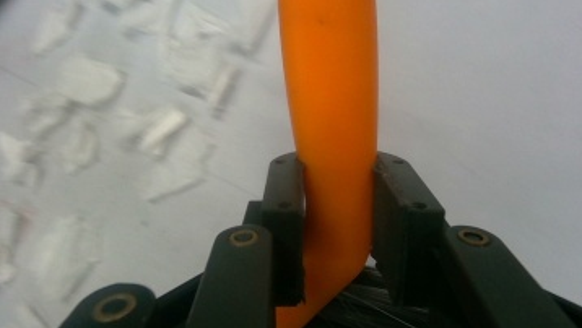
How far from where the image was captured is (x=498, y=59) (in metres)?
0.167

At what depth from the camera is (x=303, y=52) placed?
0.284ft

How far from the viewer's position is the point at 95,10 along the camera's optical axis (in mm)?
291

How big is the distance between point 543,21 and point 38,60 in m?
0.366

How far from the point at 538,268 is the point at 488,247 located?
10.7cm

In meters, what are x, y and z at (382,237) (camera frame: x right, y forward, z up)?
(0.024, 0.091, -0.019)

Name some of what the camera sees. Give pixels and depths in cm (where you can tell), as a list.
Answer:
- bristles (351, 315)
- handle (330, 90): 8.7 cm

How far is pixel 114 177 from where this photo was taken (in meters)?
0.245

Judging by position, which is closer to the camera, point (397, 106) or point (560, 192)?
point (560, 192)

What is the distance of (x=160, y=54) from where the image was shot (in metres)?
0.252

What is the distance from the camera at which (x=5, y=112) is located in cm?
30.8

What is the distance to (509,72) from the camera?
0.539ft

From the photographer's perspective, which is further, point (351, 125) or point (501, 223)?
point (501, 223)

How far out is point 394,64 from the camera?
187 mm

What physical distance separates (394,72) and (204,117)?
0.118 metres

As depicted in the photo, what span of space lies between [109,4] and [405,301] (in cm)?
31.1

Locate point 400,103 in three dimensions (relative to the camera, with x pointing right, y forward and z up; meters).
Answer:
(0.057, 0.181, 0.032)

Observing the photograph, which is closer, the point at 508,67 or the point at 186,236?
the point at 508,67
